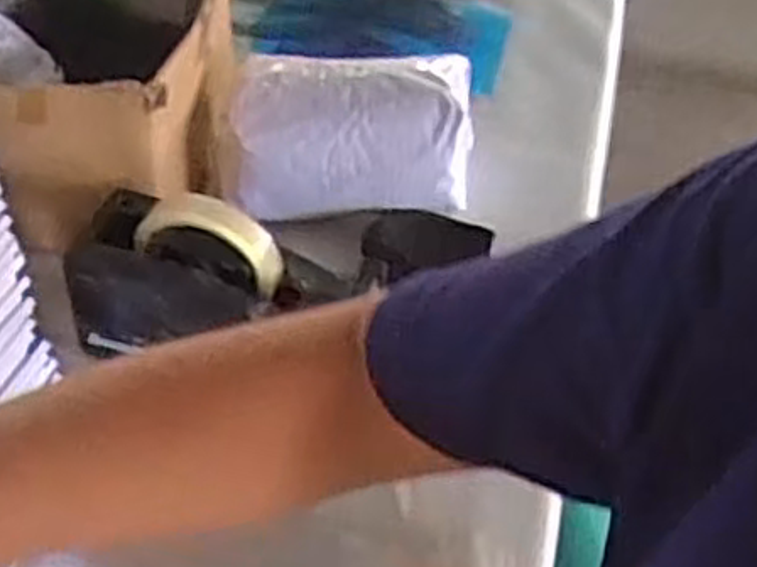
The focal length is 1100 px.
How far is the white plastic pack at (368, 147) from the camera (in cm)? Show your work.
Edges: (233, 131), (473, 131)
Actual size: about 18.6 cm
Size in the image = 473 - 233 = 240 px
Distance from the camera = focal length * actual size / size in the image = 1100 * 18.6 / 240 = 85.2 cm
